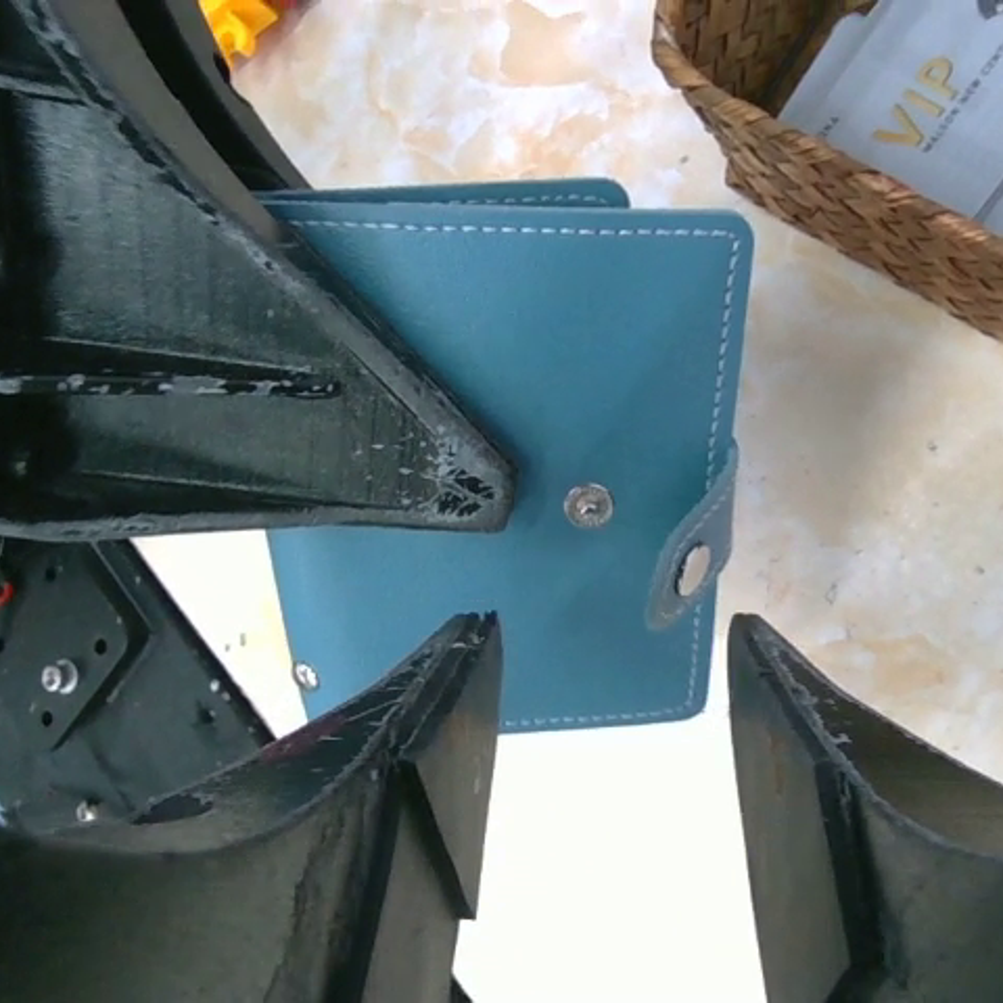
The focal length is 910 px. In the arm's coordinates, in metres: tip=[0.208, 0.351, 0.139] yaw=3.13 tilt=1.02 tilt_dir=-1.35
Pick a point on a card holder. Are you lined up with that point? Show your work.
Card holder: pixel (561, 297)
Going straight down, the gripper lands at: (655, 629)
Error right in the picture ≈ -0.004 m
Error up in the picture ≈ 0.053 m
Picture right, in the arm's axes = (cos(yaw), sin(yaw)) = (cos(3.13), sin(3.13)) = (-1.000, 0.012)
Picture up, in the arm's axes = (-sin(yaw), cos(yaw)) = (-0.012, -1.000)
Move = error right × picture right + error up × picture up = -0.004 × (-1.000, 0.012) + 0.053 × (-0.012, -1.000) = (0.003, -0.053) m
Target = tip + move = (0.208, 0.351) + (0.003, -0.053) = (0.211, 0.298) m
Length of the move = √(0.003² + (-0.053)²) = 0.053 m
Lined up (within 0.02 m)? 0.053 ≥ 0.02, so no
